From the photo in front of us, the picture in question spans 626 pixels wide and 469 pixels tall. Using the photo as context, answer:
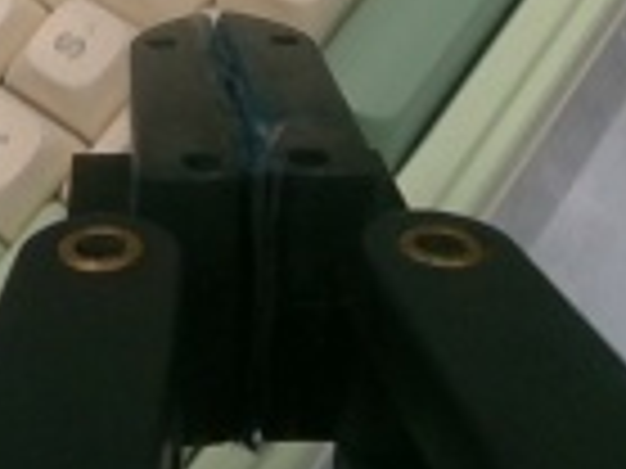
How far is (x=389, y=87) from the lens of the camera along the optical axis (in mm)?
135

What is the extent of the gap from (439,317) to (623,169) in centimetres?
9.7

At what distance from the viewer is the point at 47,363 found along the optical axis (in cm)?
6.5

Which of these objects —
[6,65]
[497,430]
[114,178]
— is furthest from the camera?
[6,65]

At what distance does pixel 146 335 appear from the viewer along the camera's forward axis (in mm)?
68

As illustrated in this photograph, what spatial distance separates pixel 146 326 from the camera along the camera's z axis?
0.07m

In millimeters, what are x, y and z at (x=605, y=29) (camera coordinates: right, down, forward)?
(45, -32, 158)

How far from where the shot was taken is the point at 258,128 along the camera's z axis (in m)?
0.09

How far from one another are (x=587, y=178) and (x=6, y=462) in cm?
12.2

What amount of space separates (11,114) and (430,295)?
8.0 centimetres

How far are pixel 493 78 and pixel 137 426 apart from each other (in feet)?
0.32

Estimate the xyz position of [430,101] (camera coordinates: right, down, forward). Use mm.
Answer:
(16, -19, 140)

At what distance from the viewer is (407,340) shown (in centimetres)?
7.3

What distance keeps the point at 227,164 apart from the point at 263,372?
0.062 feet

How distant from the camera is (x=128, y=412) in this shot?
6.1 centimetres

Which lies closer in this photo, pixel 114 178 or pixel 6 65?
pixel 114 178

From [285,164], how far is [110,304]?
22mm

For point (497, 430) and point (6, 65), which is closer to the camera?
point (497, 430)

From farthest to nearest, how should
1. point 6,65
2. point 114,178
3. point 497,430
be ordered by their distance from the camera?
point 6,65 > point 114,178 > point 497,430

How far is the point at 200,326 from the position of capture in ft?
0.28

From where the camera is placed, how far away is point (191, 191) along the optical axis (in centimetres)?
8.3

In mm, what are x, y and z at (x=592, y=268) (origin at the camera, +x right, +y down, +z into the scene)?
(41, 5, 156)
